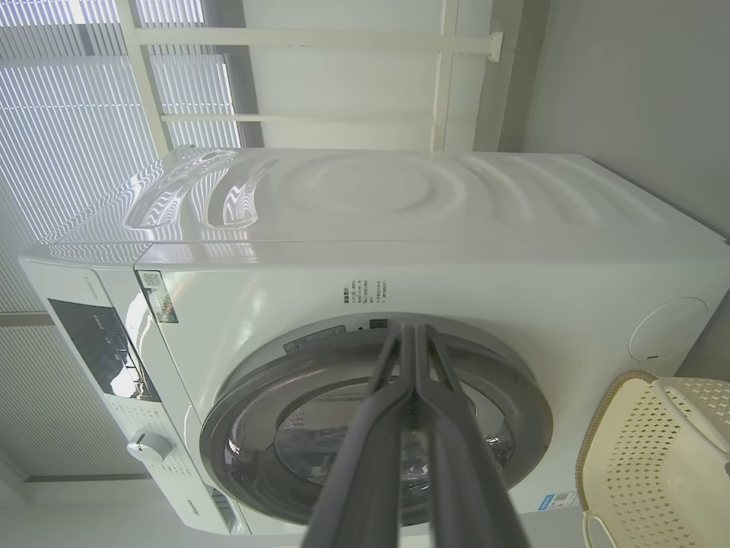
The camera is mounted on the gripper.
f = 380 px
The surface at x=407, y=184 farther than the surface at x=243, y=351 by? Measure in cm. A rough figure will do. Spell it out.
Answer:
seventeen centimetres
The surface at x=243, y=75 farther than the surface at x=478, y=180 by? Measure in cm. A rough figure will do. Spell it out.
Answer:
sixty centimetres
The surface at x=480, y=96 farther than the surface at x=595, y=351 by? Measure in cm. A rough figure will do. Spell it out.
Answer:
seventy-eight centimetres
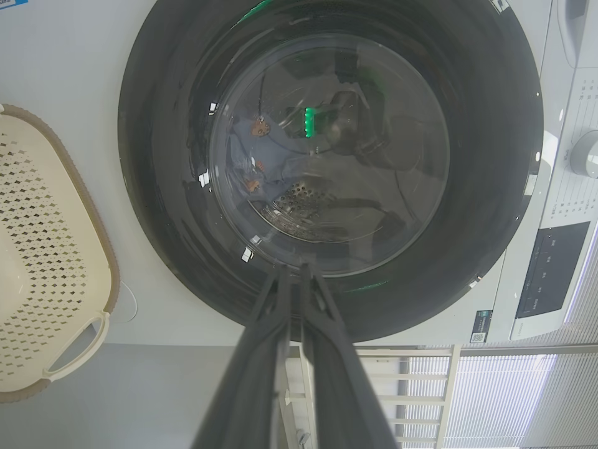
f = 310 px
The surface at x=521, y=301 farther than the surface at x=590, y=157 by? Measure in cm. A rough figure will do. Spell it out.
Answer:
nine centimetres
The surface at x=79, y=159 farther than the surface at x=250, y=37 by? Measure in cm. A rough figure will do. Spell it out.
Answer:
seven centimetres
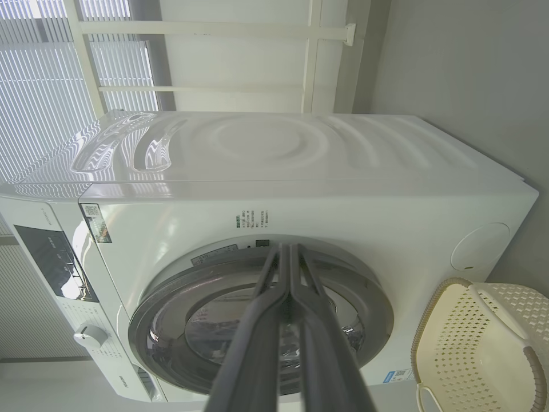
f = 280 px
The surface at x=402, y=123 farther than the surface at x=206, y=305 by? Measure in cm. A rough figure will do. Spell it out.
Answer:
thirty centimetres
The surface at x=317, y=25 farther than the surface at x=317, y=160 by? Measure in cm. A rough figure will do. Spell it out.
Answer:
sixty-two centimetres
